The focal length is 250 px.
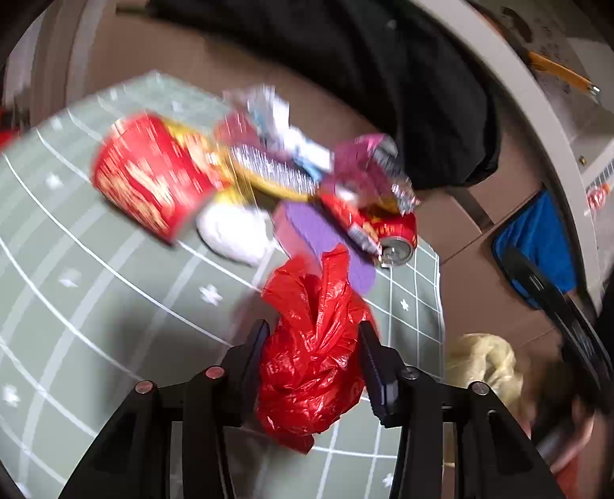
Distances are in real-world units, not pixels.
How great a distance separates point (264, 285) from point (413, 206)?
17.8 centimetres

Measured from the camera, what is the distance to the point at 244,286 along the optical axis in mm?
178

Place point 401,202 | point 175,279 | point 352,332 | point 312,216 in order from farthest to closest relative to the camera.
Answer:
1. point 401,202
2. point 312,216
3. point 175,279
4. point 352,332

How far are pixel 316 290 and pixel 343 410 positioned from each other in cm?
6.1

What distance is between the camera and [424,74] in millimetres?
221

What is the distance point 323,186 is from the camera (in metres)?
0.215

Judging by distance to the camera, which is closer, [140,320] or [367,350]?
[367,350]

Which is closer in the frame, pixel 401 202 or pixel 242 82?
pixel 401 202

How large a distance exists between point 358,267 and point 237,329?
0.366 ft

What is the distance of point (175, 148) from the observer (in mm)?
137

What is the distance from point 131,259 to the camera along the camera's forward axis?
0.452 ft

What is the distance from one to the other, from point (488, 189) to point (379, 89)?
9.18 inches

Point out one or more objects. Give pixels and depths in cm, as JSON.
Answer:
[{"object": "red bag", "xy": [311, 351], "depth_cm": 9.7}]

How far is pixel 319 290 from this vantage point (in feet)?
0.397

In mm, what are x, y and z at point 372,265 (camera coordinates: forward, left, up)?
(221, -61, -14)

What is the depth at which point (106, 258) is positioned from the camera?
126 mm

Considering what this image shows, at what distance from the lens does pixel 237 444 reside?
0.109m

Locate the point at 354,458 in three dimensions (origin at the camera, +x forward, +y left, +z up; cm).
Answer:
(13.4, -3.6, -15.9)
